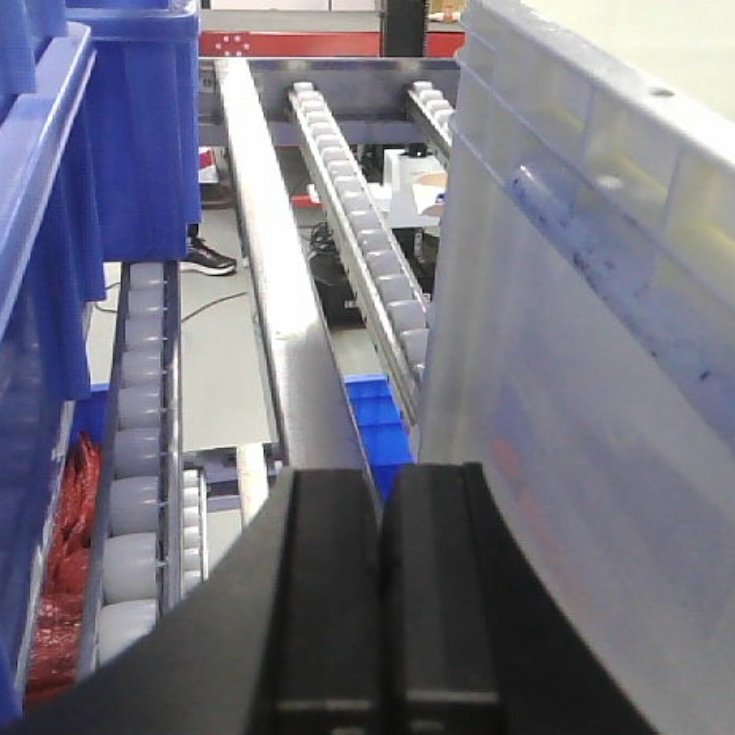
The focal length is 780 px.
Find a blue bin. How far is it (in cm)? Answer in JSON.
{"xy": [140, 102], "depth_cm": 49.9}
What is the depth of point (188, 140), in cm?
53.1
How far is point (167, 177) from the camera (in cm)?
53.2
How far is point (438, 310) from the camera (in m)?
0.34
